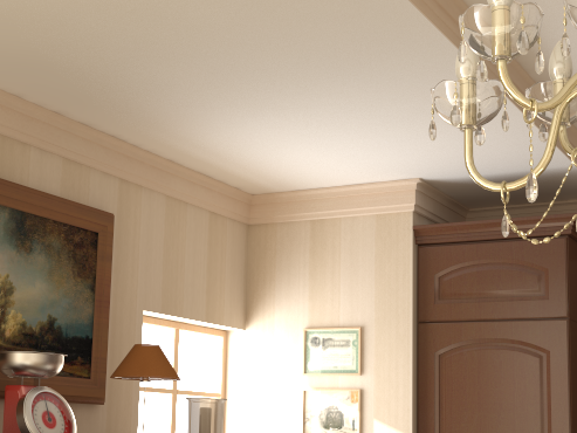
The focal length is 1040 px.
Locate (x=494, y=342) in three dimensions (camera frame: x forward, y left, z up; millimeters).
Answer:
(4068, -803, -492)

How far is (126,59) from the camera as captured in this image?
9.74 ft

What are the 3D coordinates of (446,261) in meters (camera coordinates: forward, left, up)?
(4.22, -0.64, -0.18)

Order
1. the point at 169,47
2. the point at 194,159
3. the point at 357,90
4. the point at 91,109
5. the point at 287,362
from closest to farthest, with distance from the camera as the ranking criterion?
the point at 169,47
the point at 357,90
the point at 91,109
the point at 194,159
the point at 287,362

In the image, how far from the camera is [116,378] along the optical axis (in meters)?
3.47

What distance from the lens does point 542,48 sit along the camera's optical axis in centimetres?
312

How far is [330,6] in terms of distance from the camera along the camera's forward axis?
8.50 feet

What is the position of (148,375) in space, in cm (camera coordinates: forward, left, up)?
(331, 45, -51)

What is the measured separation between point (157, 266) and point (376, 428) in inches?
43.5

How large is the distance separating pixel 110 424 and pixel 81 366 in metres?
0.28

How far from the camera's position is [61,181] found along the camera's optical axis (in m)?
3.54

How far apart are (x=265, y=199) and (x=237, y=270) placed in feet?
1.13

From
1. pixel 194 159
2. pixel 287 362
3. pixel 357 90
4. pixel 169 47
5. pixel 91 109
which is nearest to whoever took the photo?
pixel 169 47

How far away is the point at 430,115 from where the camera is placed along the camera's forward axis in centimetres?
344

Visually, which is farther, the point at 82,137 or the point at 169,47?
the point at 82,137

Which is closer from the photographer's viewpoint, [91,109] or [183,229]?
[91,109]

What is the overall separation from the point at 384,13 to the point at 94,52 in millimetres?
840

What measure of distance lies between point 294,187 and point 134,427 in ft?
4.20

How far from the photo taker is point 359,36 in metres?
2.78

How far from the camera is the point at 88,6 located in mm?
2609

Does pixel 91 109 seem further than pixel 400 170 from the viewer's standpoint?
No

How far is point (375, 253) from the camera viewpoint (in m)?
4.34

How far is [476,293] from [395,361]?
43cm
